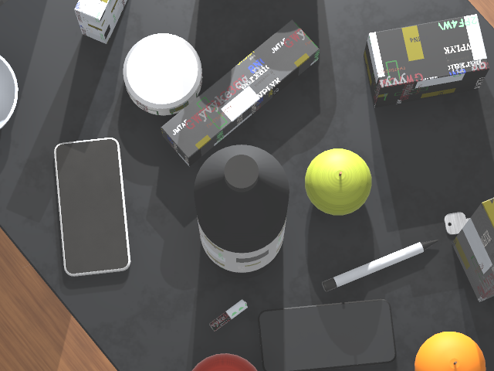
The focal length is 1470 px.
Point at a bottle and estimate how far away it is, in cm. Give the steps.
Location: (241, 209)
Edges: (195, 205), (286, 217)
Apparent size = sqrt((286 - 195)**2 + (217 - 205)**2) = 92 px
Actual size ~ 8.5 cm
Distance = focal length * actual size / apparent size = 1470 * 8.5 / 92 = 135.8 cm
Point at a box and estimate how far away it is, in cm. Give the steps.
Location: (240, 93)
Edges: (173, 148), (307, 37)
Apparent size = sqrt((307 - 173)**2 + (148 - 37)**2) = 174 px
Actual size ~ 18.8 cm
Distance = focal length * actual size / apparent size = 1470 * 18.8 / 174 = 158.8 cm
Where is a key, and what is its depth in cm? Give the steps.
Location: (455, 222)
Edges: (447, 231), (460, 212)
Apparent size = sqrt((460 - 447)**2 + (231 - 212)**2) = 23 px
Actual size ~ 2.5 cm
Distance = focal length * actual size / apparent size = 1470 * 2.5 / 23 = 159.8 cm
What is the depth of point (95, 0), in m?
1.553
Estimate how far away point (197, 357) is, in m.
1.552
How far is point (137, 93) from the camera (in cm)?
158.0
